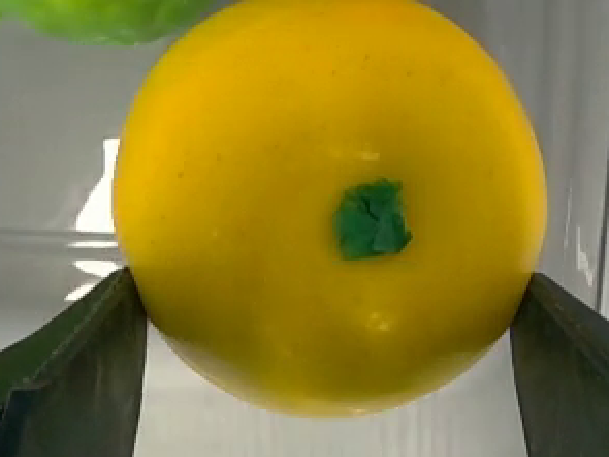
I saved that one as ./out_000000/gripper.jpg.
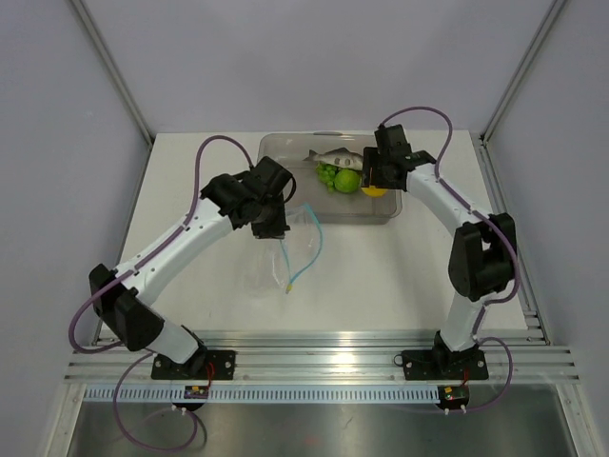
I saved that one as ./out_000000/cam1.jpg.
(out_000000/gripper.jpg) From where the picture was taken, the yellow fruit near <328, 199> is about 11.9 cm away.
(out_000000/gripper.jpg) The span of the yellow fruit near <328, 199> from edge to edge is 6.9 cm.
